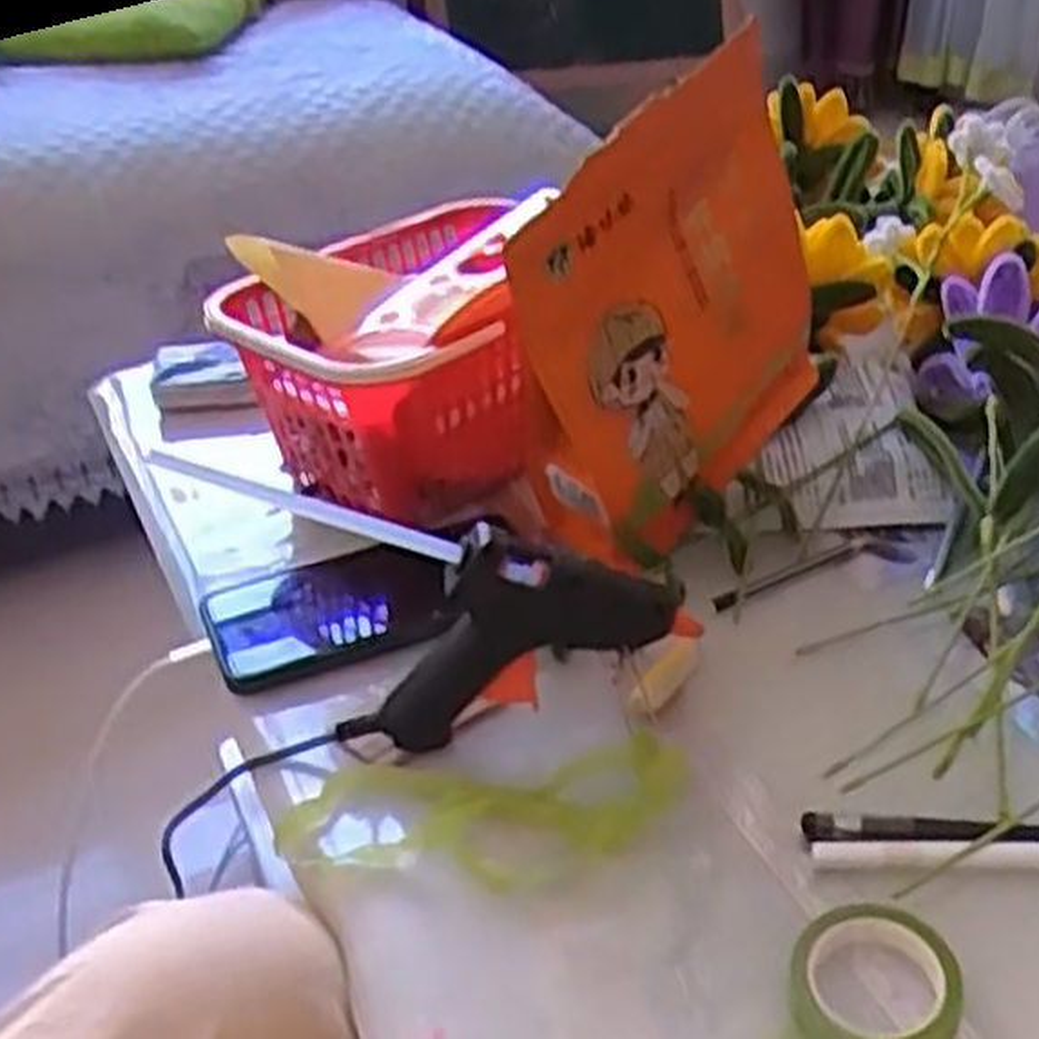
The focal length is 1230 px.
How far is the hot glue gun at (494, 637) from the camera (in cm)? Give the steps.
Opposite edges: (339, 741), (666, 582)
Actual size ≈ 15.4 cm
Apparent size = √((666 - 339)² + (741 - 582)²) = 364 px
Depth = focal length × actual size / apparent size = 1230 × 15.4 / 364 = 52.0 cm
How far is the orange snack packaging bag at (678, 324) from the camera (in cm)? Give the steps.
Opposite edges: (754, 22), (612, 563)
Actual size ≈ 27.8 cm
Apparent size = √((754 - 612)² + (563 - 22)²) = 559 px
Depth = focal length × actual size / apparent size = 1230 × 27.8 / 559 = 61.2 cm
